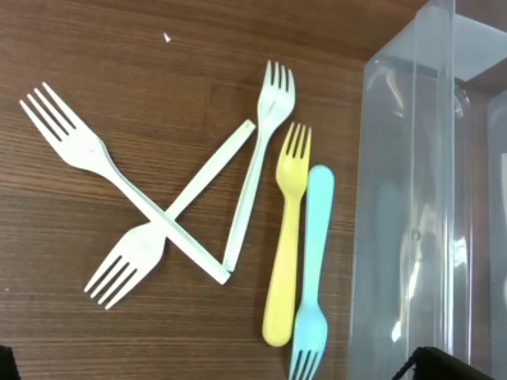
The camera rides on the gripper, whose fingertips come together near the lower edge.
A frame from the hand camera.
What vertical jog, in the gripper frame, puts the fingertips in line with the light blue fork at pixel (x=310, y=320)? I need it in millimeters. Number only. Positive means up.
-117

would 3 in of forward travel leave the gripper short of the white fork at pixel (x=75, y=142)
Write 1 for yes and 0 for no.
1

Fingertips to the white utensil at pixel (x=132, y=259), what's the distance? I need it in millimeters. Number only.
167

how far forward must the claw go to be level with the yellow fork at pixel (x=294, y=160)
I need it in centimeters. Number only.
22.6

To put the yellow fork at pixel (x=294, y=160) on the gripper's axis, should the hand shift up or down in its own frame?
down

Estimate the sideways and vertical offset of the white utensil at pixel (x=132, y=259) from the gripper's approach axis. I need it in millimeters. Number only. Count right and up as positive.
-51, -61

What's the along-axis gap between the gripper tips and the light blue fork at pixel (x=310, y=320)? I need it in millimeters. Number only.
157

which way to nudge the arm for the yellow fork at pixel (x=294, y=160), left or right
right

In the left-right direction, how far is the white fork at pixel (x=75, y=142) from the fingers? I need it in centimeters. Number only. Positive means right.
-9.0

